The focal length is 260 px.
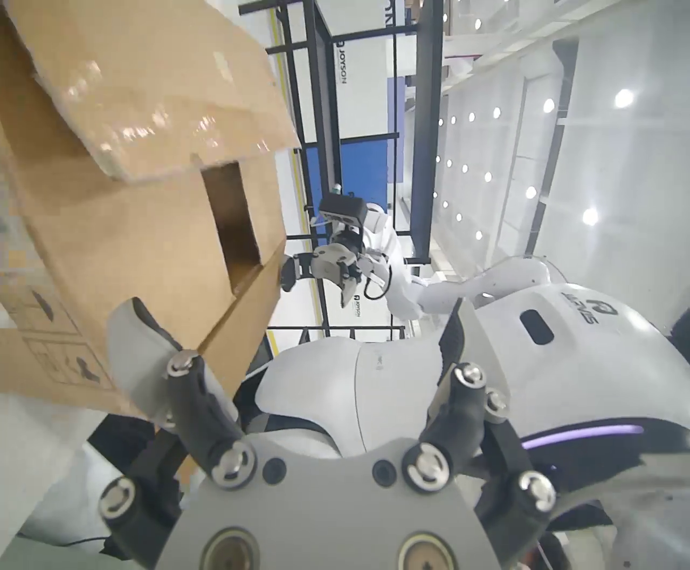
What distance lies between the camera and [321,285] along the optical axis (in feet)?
11.757

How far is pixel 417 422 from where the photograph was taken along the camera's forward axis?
0.354m

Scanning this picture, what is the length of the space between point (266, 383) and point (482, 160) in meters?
6.860

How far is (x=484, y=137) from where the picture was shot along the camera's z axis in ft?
17.579

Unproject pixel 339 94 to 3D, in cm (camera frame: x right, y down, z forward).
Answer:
(10.0, -196.8, 254.0)

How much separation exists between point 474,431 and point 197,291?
0.627 ft

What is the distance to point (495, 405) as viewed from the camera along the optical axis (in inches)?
2.98

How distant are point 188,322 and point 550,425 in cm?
37.0

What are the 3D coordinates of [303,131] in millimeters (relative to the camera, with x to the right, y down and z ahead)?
(-299, -1765, 2845)

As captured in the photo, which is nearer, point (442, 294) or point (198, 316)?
point (198, 316)

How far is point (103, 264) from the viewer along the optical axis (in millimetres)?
119

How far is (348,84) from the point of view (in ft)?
8.185

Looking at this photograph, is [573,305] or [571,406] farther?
[573,305]

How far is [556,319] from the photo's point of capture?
12.42 inches

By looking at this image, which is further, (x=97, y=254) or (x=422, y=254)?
(x=422, y=254)

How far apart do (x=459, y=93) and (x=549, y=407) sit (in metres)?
7.550

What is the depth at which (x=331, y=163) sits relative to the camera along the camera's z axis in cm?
99.0
